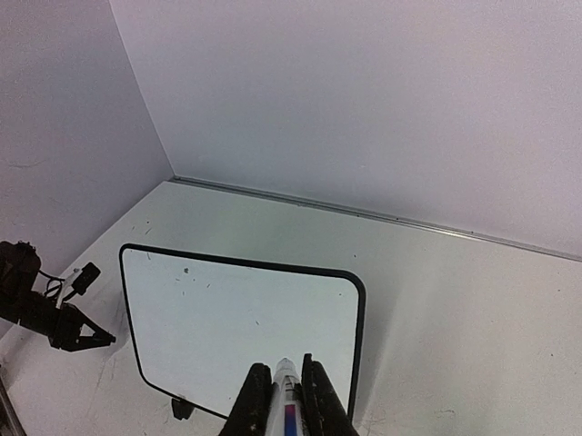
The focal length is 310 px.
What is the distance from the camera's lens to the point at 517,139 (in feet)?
1.212

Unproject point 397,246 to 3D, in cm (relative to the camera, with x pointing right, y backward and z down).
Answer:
(19.8, -52.2, 4.8)

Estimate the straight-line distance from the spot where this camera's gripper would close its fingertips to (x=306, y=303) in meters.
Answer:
0.172

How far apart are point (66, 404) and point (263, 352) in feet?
1.324

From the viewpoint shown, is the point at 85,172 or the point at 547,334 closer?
the point at 547,334

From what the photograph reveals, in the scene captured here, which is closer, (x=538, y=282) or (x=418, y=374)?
(x=418, y=374)

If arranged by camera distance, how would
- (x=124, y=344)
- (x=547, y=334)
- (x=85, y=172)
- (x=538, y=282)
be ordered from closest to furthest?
(x=547, y=334)
(x=538, y=282)
(x=124, y=344)
(x=85, y=172)

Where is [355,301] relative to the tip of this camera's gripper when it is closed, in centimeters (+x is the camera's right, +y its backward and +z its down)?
(5.5, -15.1, 1.6)

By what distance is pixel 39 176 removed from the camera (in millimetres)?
589

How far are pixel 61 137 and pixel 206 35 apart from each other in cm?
43.2

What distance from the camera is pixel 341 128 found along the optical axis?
1.771 ft

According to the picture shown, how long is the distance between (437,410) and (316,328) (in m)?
0.211

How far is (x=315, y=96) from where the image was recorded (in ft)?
1.720

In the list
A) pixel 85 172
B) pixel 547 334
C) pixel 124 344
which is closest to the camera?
pixel 547 334

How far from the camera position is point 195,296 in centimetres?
31.3

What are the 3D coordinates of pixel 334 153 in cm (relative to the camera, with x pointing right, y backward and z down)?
(9.5, -58.6, -12.4)

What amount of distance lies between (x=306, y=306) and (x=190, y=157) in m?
0.698

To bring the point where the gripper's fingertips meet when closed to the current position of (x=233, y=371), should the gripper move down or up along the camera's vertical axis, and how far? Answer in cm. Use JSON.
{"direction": "down", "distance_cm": 11.3}

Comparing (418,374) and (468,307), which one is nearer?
(418,374)

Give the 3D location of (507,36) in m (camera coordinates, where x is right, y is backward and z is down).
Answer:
(0.291, -0.288, -0.238)

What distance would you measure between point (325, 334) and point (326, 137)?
0.404 metres

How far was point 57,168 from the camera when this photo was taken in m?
0.628

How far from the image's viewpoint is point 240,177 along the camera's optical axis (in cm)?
78.7

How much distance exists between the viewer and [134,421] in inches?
13.90

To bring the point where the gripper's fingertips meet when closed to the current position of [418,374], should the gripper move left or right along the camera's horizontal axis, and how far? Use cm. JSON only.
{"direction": "right", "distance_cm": 17.0}

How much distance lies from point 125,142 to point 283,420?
34.92 inches

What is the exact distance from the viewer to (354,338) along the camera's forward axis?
0.249m
